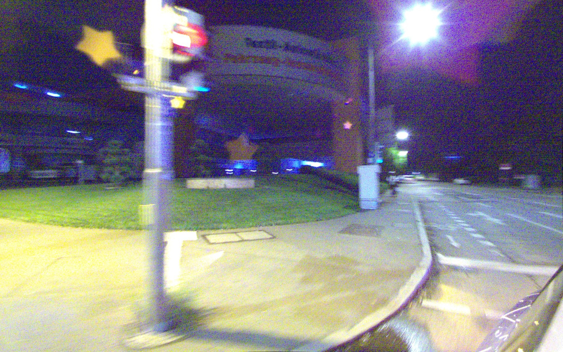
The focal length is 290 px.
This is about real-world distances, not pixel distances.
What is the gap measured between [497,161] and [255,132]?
43524 mm

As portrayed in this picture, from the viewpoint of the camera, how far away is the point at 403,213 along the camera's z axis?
1142 centimetres

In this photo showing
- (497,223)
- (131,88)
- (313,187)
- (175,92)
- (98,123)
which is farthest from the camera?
(98,123)

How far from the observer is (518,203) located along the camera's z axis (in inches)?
630

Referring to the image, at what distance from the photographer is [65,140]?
147 feet

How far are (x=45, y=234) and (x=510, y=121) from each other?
2294 inches

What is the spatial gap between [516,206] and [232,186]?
45.5 feet

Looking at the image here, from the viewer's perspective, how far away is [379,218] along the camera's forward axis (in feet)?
31.4

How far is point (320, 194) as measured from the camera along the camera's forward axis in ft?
51.6

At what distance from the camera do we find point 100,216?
807cm

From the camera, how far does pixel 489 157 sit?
4554 cm

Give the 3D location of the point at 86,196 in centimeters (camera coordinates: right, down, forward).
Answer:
(-793, 96, 1205)

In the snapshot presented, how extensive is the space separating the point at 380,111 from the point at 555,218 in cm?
1025

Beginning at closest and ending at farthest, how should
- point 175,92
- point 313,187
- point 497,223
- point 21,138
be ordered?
point 175,92 < point 497,223 < point 313,187 < point 21,138

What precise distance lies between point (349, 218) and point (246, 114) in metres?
38.9

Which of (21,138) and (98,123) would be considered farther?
(98,123)

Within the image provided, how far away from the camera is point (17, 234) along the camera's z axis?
6.30m

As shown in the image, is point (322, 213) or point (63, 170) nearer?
point (322, 213)

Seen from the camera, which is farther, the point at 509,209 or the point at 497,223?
the point at 509,209

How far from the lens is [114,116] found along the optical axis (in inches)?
1969

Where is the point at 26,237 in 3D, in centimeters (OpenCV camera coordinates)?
(-531, 131, 615)

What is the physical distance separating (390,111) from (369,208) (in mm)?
7917

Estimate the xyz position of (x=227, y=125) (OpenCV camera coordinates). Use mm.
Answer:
(-9623, -8564, 55257)
